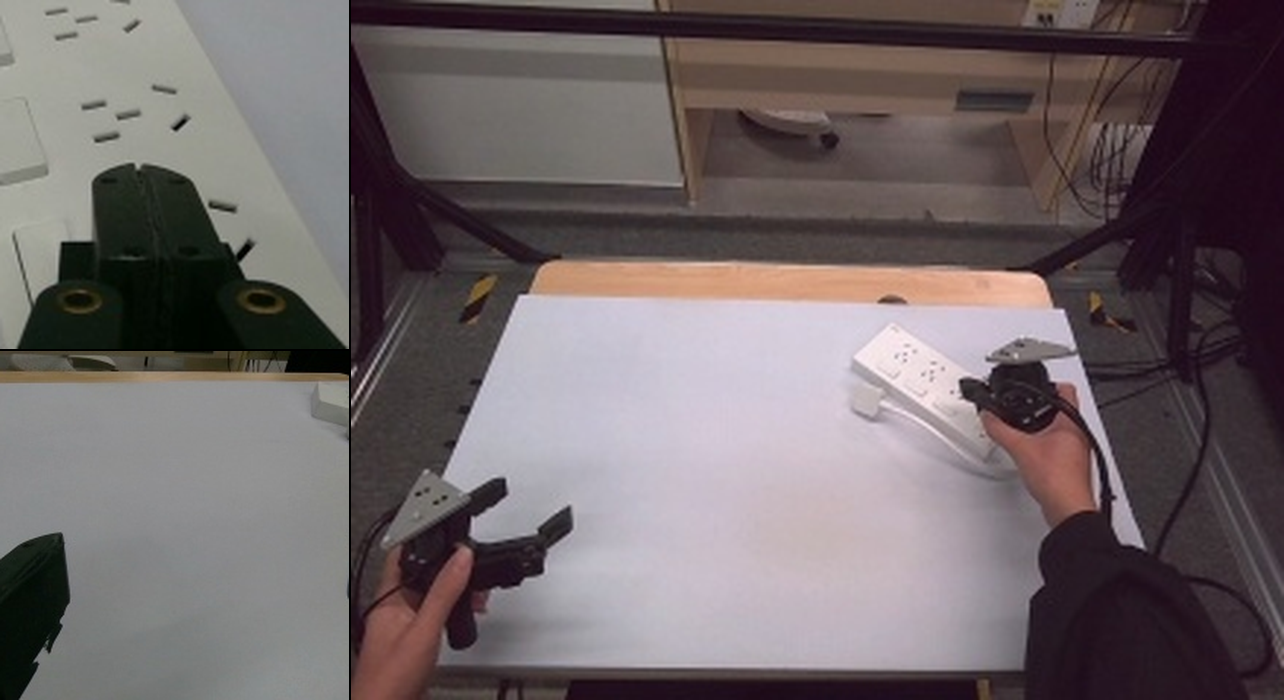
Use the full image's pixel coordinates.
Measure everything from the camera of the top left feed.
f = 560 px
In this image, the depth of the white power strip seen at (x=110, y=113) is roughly 16.5 cm.
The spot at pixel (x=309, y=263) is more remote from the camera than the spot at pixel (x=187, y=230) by 6.7 cm.
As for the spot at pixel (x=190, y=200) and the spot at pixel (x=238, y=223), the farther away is the spot at pixel (x=238, y=223).
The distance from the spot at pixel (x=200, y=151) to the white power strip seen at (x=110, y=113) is 2.9 cm.
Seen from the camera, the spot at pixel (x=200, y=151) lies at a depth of 16.3 cm.
